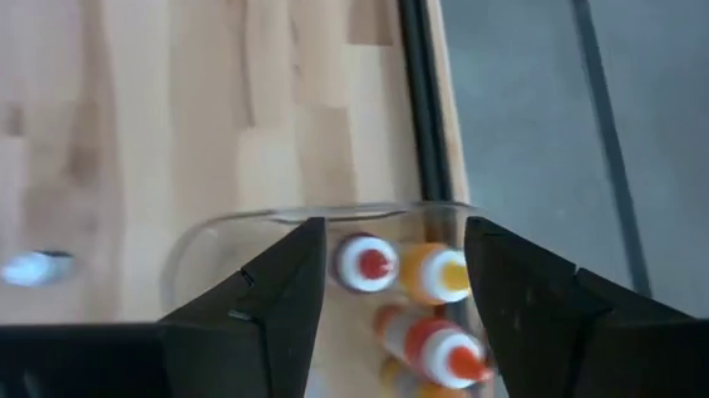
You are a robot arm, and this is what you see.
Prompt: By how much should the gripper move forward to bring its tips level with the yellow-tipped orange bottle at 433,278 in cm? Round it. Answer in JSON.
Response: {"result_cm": 8}

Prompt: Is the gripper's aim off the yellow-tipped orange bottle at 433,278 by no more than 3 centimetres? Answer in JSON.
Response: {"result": false}

